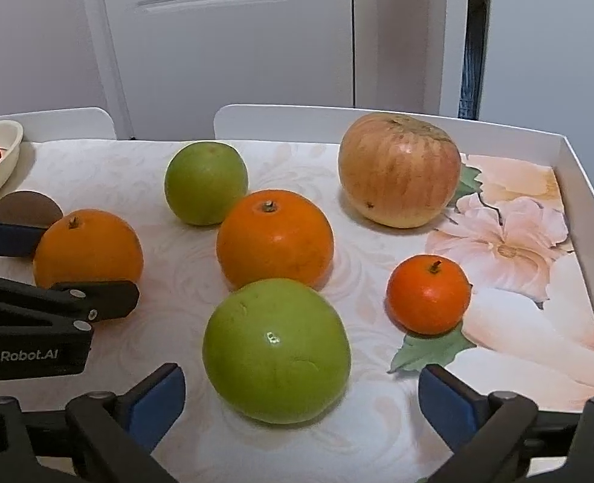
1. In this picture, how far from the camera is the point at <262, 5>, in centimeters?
~108 centimeters
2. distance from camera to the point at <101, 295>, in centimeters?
~19 centimeters
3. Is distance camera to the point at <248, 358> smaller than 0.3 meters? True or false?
True
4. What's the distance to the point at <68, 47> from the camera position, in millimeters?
~1145 millimeters
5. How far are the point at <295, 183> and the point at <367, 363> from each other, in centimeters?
~16 centimeters
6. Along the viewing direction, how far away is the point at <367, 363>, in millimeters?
~192 millimeters
